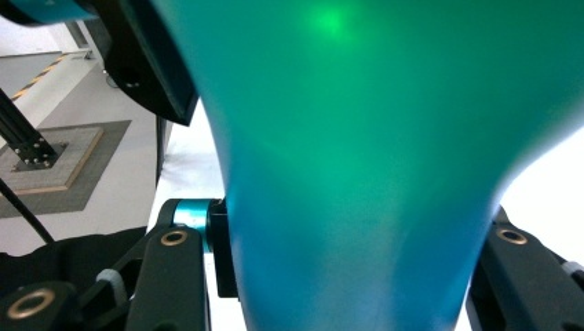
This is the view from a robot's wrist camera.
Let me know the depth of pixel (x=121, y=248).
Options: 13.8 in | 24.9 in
13.8 in
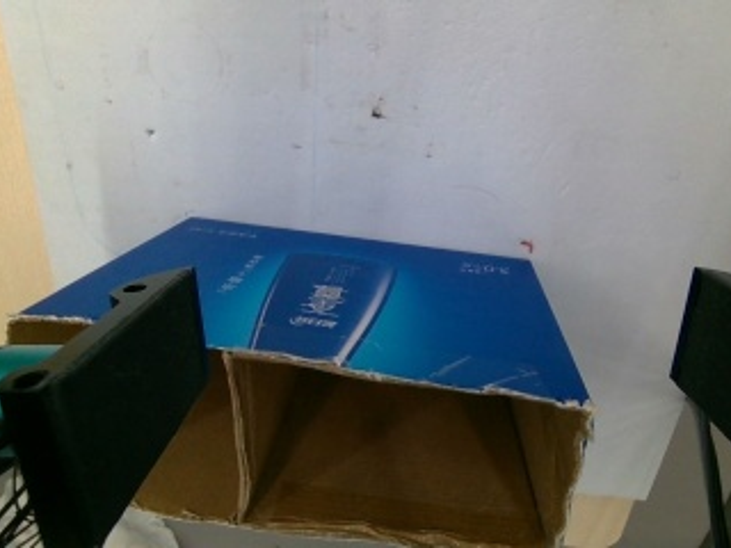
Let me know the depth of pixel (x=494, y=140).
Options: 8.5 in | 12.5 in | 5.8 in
12.5 in
